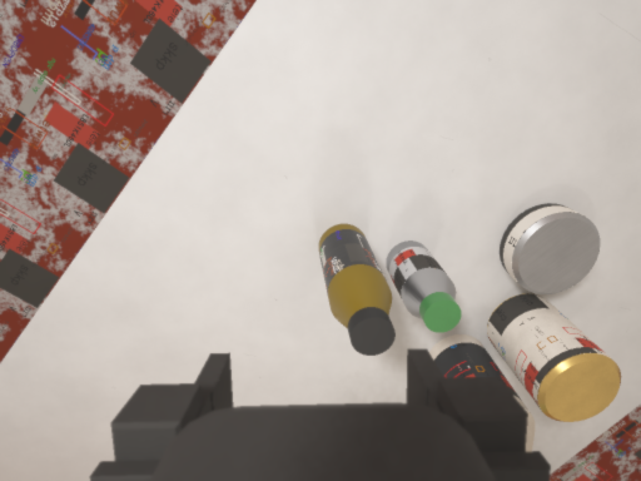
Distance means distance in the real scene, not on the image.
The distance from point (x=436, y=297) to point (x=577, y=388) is 6.1 inches.
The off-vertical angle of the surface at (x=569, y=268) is 90°.
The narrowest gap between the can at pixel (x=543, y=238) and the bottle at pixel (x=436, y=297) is 2.7 inches.
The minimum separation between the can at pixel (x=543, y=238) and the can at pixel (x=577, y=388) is 0.5 inches.
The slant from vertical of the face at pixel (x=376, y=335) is 90°.
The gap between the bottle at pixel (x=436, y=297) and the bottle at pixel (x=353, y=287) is 0.9 inches.
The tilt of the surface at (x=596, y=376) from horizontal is 0°.
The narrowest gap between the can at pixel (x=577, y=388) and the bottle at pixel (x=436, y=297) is 3.5 inches.
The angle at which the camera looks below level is 67°.
